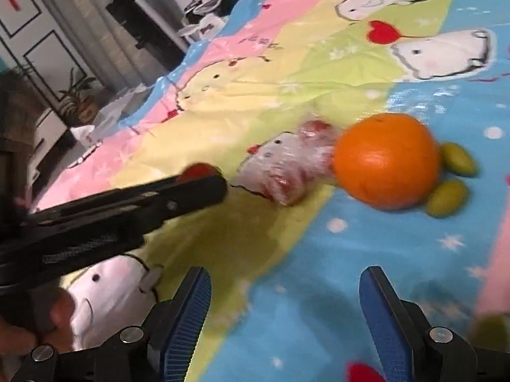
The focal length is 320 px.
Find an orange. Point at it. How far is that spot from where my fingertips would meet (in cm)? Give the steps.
Where the fingertips would meet: at (286, 278), depth ≈ 12.9 cm
Orange: at (386, 158), depth ≈ 16.9 cm
Ahead = object depth - fingertip depth = 16.9 - 12.9 = 4.0 cm
Right of the fingertips ≈ 5.5 cm
Down from the fingertips ≈ -5.3 cm
Straight-line distance = √(ahead² + right² + down²) = √(4.0² + 5.5² + (-5.3)²) = 8.6 cm
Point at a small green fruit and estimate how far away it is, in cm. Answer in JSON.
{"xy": [450, 196], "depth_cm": 17.2}
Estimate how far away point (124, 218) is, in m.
0.126
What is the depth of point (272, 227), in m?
0.223
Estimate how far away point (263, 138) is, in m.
0.300
